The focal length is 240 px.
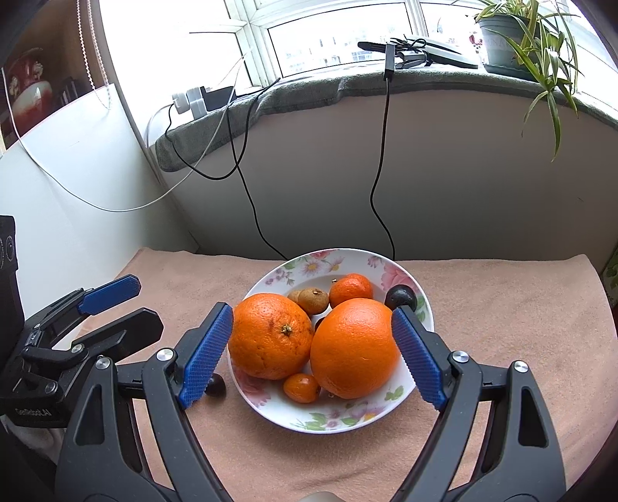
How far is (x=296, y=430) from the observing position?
0.126 m

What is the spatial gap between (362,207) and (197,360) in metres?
0.350

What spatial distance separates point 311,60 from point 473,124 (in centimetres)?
94.9

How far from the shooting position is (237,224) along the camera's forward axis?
1.629 ft

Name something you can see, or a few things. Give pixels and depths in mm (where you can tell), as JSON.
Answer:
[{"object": "tiny orange fruit", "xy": [301, 388], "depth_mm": 149}, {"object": "mandarin", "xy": [351, 289], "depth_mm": 195}, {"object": "floral white bowl", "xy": [373, 407], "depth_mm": 132}, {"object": "curved grey wall", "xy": [385, 174]}, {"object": "dark round fruit", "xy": [401, 297], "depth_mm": 172}]

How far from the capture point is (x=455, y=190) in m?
0.311

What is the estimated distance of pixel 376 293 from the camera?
21.7 centimetres

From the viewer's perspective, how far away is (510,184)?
0.267m

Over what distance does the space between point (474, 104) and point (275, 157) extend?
12.33 inches

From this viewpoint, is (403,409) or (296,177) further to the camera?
(296,177)

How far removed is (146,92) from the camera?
0.389m

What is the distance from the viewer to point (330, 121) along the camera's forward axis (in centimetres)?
30.2

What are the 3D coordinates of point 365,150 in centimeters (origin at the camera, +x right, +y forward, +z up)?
(7.9, 31.5, 13.4)

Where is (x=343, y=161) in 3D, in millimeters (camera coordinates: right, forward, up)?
(50, 338, 122)

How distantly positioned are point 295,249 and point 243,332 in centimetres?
33.9

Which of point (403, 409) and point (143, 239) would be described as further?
point (143, 239)

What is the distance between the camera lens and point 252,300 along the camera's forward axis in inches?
7.01

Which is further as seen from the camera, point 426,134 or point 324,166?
point 324,166
